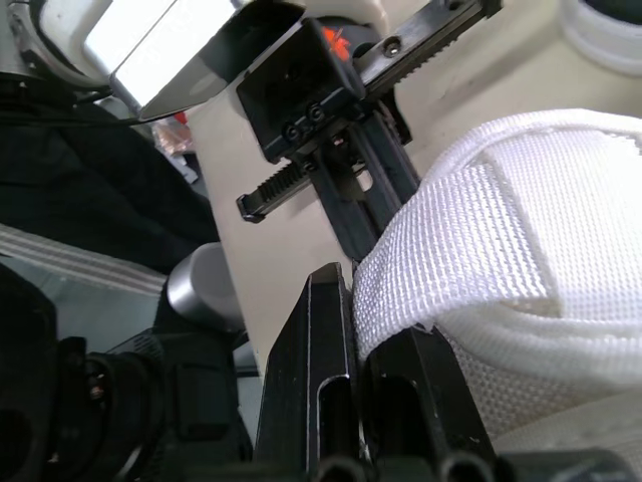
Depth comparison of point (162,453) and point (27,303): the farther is point (162,453).
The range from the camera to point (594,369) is 67 millimeters.
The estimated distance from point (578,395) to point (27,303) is 255 millimeters.
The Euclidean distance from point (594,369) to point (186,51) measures 100 millimeters.
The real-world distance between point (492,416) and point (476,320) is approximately 20 millimeters.
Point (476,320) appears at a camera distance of 76 millimeters.
